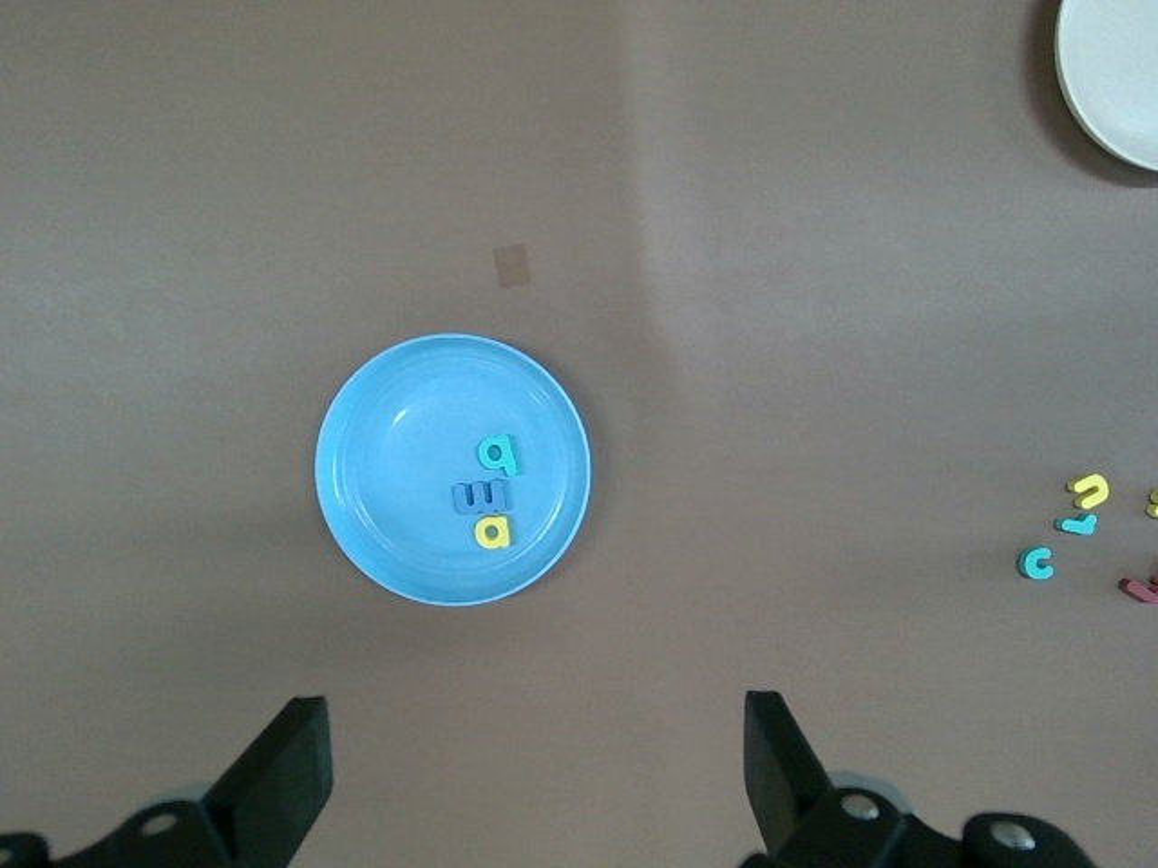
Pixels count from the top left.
Hey, how wide's the blue plate? I need it in inches. Roughly is fine.
Answer:
Roughly 8 inches.
